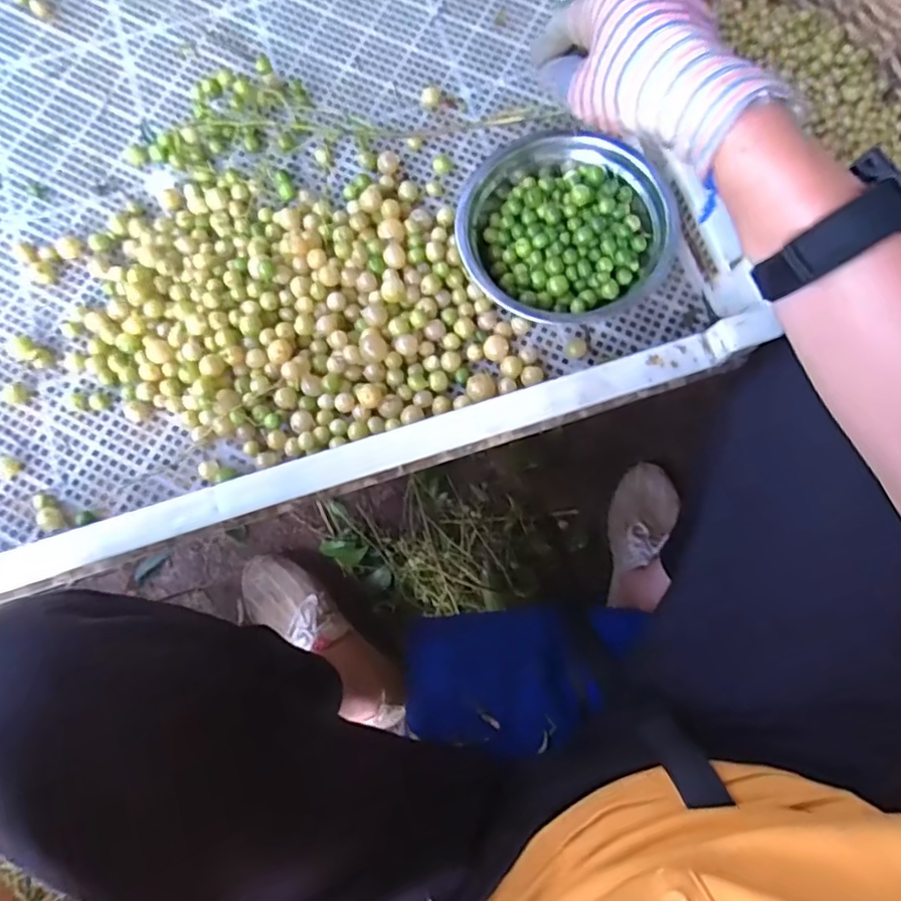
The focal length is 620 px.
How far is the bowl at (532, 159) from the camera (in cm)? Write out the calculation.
Edges: (454, 227), (678, 227)
Actual size ≈ 16.3 cm
Apparent size = 678 - 454 = 224 px
Depth = focal length * actual size / apparent size = 620 * 16.3 / 224 = 45.1 cm
